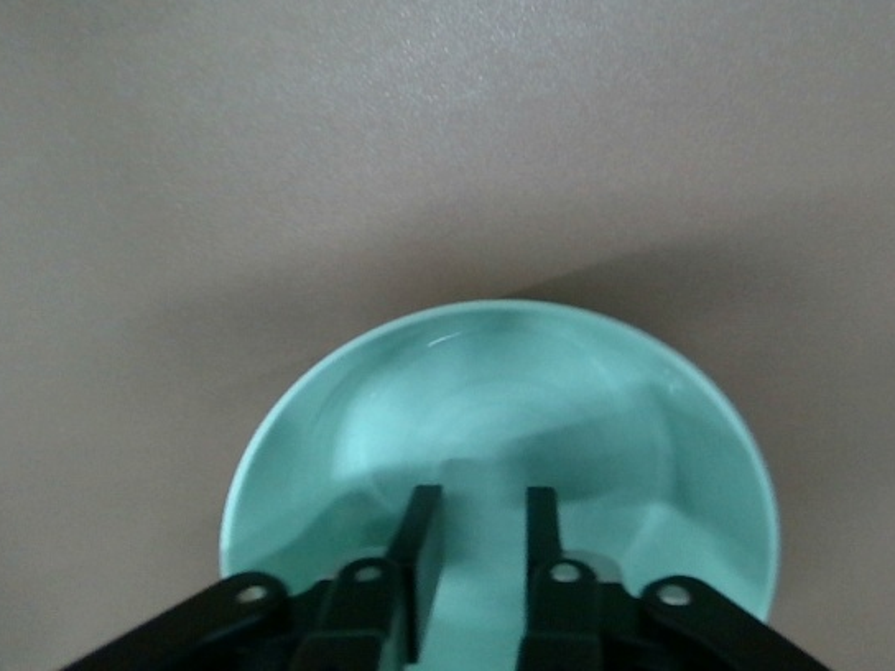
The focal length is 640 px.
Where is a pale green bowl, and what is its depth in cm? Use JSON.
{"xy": [487, 400], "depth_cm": 16.3}
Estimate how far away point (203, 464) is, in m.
0.17
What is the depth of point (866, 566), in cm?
18.8
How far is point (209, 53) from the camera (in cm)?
15.3
